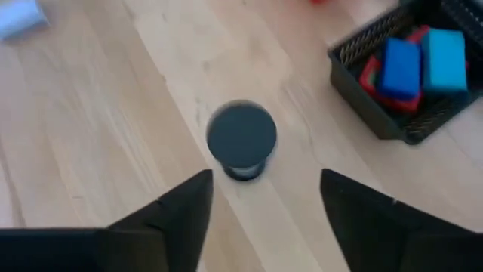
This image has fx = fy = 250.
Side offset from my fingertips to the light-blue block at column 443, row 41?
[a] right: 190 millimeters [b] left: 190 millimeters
a
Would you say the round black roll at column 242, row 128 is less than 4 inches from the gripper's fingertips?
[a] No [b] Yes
b
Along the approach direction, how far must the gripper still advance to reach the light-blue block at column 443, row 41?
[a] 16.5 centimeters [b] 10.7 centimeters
a
